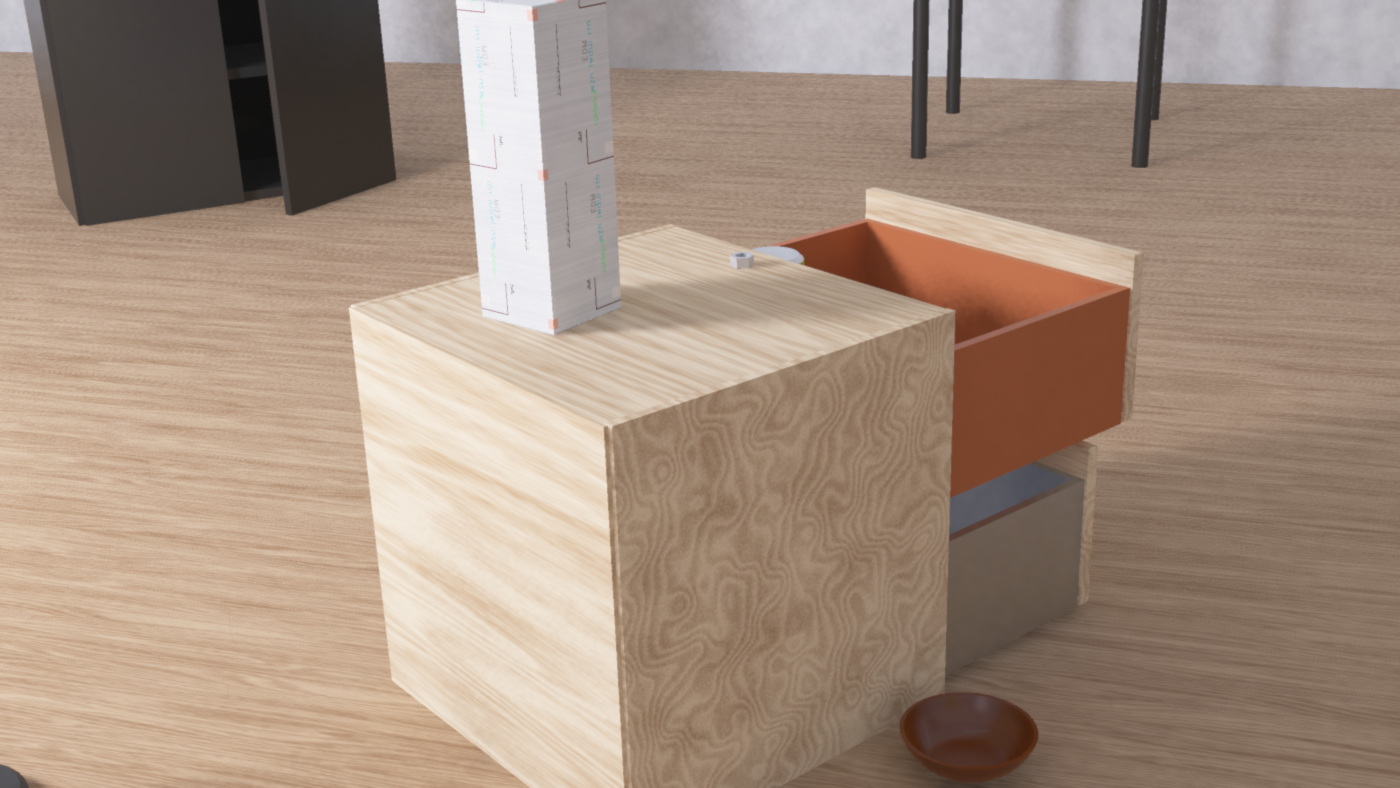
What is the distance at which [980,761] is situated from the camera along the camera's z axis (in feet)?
3.878

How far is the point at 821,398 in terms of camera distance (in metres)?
1.087

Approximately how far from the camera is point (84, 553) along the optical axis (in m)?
1.547

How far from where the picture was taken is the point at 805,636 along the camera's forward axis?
1142 mm

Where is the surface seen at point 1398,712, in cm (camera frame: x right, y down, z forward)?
(52.5, 23.9, 123.1)

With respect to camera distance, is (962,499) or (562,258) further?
(962,499)

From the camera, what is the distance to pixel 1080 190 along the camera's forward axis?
266.0cm

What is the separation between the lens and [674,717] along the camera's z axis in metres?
1.078

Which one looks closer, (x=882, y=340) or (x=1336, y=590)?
(x=882, y=340)

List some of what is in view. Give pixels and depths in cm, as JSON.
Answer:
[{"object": "nut", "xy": [742, 260], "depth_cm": 125.9}]

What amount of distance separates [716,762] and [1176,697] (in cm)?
38.3

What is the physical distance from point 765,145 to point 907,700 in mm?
1916

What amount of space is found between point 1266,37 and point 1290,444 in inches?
75.58

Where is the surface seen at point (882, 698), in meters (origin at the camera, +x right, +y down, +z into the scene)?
(0.136, 0.226, 1.218)

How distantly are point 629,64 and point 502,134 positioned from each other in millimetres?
2753

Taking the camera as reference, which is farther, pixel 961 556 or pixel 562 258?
pixel 961 556

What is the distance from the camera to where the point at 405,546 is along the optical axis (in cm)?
123.3

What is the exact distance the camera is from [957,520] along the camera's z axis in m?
1.454
